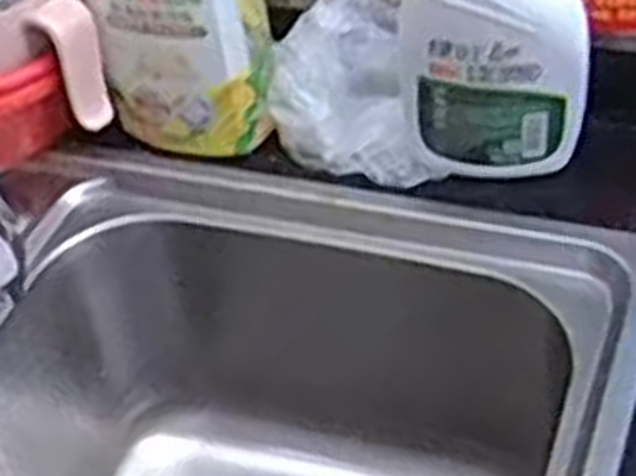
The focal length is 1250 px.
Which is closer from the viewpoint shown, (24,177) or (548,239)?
(548,239)

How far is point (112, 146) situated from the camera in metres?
0.76

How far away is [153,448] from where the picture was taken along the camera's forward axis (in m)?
0.77

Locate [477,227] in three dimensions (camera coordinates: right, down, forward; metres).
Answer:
(0.087, -0.006, 0.678)

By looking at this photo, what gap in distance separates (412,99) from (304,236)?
0.10m

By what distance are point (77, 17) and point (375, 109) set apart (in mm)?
177

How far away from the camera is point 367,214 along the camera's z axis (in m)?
0.70

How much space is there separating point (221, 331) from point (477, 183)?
180 millimetres

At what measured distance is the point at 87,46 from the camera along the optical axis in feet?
2.37

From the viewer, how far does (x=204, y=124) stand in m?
0.74

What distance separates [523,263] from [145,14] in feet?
0.81

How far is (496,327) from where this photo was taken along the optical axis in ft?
2.26

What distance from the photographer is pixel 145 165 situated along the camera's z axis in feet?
2.45

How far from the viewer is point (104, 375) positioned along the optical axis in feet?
2.51

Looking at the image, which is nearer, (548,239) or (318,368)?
(548,239)

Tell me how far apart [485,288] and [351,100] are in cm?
15.2

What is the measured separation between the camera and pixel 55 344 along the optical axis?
73.6 centimetres

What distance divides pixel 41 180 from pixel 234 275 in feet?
0.41

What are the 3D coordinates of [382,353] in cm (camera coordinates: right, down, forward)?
(3.8, 6.8, 73.3)

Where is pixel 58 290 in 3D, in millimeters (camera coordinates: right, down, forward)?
(-146, 30, 719)

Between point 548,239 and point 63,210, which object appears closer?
point 548,239
